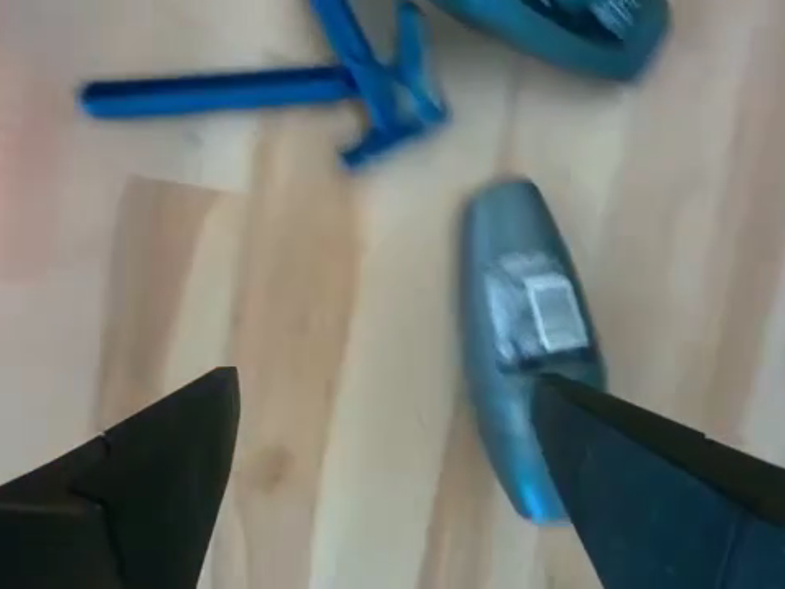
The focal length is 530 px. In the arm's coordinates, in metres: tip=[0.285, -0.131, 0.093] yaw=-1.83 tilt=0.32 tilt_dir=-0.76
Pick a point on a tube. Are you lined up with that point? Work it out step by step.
Tube: at (524, 346)
Where the gripper would land: (331, 335)
Gap right in the image ≈ 0.060 m
Gap up in the image ≈ -0.002 m
Image right, in the arm's axes = (cos(yaw), sin(yaw)) = (cos(-1.83), sin(-1.83)) = (-0.256, -0.967)
Image up, in the arm's axes = (-sin(yaw), cos(yaw)) = (0.967, -0.256)
Move = gap right · image right + gap up · image up = 0.060 · (-0.256, -0.967) + (-0.002) · (0.967, -0.256) = (-0.017, -0.058) m
Goal = tip + move = (0.285, -0.131) + (-0.017, -0.058) = (0.268, -0.189) m
Distance to move = √((-0.017)² + (-0.058)²) = 0.060 m
Lined up (within 0.02 m)? 0.060 ≥ 0.02, so no
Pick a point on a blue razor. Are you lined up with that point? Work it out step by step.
Blue razor: at (288, 89)
Where the gripper would land: (331, 335)
Gap right in the image ≈ -0.015 m
Gap up in the image ≈ 0.085 m
Image right, in the arm's axes = (cos(yaw), sin(yaw)) = (cos(-1.83), sin(-1.83)) = (-0.256, -0.967)
Image up, in the arm's axes = (-sin(yaw), cos(yaw)) = (0.967, -0.256)
Move = gap right · image right + gap up · image up = -0.015 · (-0.256, -0.967) + 0.085 · (0.967, -0.256) = (0.086, -0.007) m
Goal = tip + move = (0.285, -0.131) + (0.086, -0.007) = (0.371, -0.138) m
Distance to move = √(0.086² + (-0.007)²) = 0.086 m
Lined up (within 0.02 m)? 0.086 ≥ 0.02, so no
